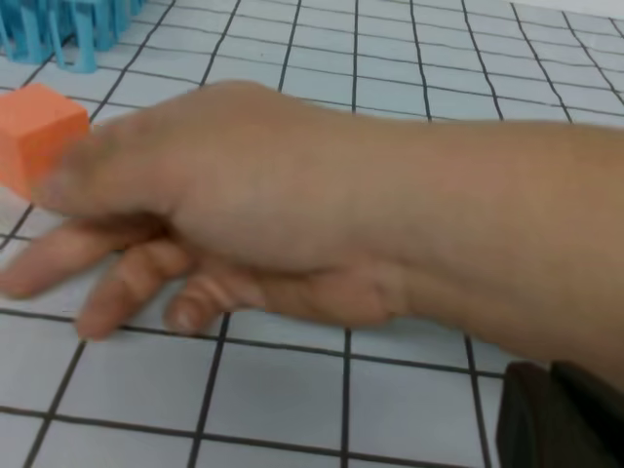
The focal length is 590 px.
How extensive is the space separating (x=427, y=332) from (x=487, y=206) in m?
0.097

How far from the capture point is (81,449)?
179 millimetres

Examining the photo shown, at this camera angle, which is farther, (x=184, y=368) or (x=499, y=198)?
(x=184, y=368)

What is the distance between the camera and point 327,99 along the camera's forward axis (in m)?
0.363

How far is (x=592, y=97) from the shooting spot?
0.423 meters

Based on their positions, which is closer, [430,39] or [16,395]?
[16,395]

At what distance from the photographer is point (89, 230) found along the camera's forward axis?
21.3cm

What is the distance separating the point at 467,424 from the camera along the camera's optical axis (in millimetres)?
204

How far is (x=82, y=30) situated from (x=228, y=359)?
0.229m

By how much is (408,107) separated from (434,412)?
0.723 feet

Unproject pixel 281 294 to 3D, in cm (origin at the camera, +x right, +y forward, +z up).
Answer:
(-0.7, 21.2, -1.6)

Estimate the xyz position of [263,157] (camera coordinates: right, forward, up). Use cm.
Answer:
(-1.0, 15.9, 2.5)

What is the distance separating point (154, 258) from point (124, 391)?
49mm

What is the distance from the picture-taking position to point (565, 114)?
0.395m

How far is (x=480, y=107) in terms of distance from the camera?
1.263ft

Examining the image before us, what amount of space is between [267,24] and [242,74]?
8.2 centimetres

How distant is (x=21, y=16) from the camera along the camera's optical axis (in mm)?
338

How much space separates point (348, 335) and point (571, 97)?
0.293m

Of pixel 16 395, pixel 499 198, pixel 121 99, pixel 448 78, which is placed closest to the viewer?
pixel 499 198

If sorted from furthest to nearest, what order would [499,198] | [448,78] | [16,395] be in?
[448,78]
[16,395]
[499,198]

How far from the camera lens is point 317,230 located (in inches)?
6.22

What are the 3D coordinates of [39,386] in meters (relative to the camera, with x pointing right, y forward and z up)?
(-0.086, 0.196, -0.044)

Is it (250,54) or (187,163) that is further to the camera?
(250,54)
